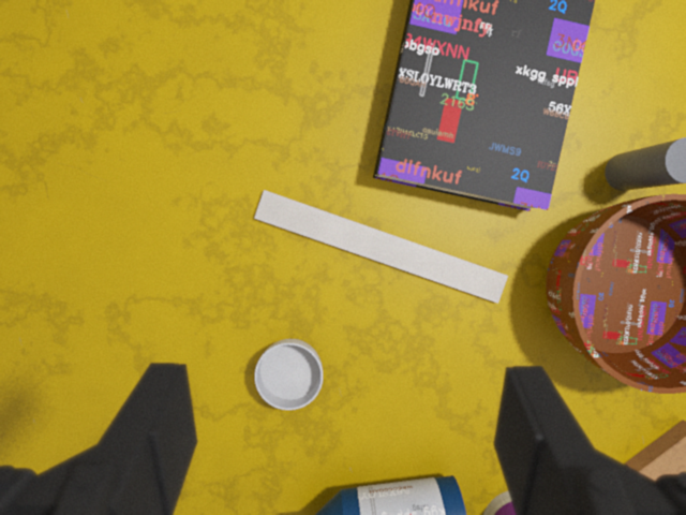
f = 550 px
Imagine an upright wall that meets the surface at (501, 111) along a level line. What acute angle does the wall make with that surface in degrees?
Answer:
90
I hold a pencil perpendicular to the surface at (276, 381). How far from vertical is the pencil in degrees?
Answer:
0
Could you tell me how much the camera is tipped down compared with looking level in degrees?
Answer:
86
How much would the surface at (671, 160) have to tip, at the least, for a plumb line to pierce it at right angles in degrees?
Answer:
2
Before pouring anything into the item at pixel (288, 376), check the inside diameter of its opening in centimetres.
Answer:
4.8
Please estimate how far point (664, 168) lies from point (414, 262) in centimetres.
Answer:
17.9
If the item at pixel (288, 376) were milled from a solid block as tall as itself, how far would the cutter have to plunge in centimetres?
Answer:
1.8
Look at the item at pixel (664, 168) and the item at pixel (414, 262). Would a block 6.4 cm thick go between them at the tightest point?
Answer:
Yes
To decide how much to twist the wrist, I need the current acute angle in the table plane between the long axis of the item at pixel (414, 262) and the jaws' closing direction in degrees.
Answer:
19
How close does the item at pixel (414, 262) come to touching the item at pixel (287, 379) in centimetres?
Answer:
7.8
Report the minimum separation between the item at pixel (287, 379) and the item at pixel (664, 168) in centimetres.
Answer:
26.4
